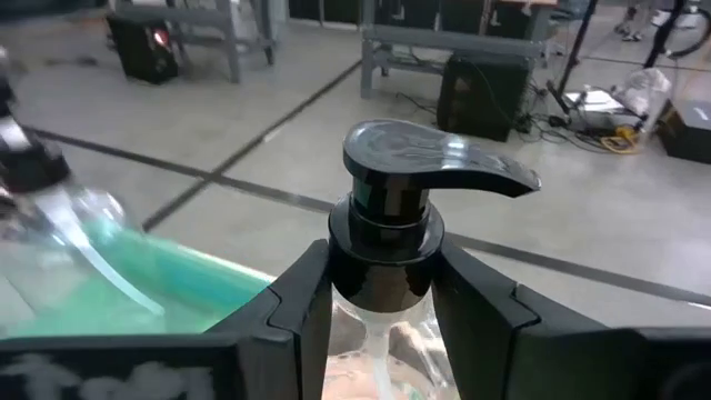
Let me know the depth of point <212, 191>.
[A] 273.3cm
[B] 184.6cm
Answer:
B
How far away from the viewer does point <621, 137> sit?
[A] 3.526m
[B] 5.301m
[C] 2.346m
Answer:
C
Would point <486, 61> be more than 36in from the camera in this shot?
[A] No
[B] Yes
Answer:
B
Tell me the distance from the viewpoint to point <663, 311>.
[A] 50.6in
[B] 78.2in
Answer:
A
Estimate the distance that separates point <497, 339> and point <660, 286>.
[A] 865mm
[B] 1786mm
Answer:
B
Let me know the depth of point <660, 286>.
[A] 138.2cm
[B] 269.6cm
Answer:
A
